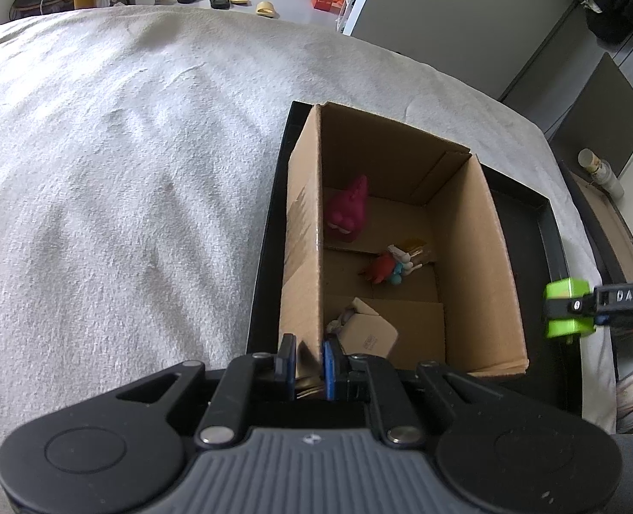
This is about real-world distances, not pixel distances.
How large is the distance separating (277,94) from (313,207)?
11.29 inches

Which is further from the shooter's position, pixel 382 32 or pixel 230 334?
pixel 382 32

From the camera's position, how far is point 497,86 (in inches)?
56.04

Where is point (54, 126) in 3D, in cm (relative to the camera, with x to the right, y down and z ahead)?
(-33.0, -16.8, 27.7)

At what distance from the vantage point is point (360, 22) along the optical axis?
125.5cm

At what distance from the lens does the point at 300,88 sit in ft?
1.352

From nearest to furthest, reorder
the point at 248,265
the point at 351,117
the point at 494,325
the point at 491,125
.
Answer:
1. the point at 494,325
2. the point at 351,117
3. the point at 248,265
4. the point at 491,125

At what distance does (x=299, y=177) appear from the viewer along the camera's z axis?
22.0 centimetres

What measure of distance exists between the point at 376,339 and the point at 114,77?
1.579 feet

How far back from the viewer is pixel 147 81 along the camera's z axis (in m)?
0.353

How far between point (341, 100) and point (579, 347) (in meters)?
0.481

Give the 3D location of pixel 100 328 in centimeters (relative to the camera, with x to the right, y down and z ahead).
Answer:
(-17.1, 5.6, 20.8)

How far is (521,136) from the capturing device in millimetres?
572

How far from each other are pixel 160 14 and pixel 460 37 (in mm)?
1437

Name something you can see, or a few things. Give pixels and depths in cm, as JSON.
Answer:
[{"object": "small carton", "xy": [369, 333], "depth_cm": 20.6}, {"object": "cardboard box", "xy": [305, 219], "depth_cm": 19.4}]

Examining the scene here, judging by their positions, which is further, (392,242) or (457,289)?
(392,242)

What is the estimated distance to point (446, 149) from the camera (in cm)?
26.1

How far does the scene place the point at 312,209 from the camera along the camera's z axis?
0.186m
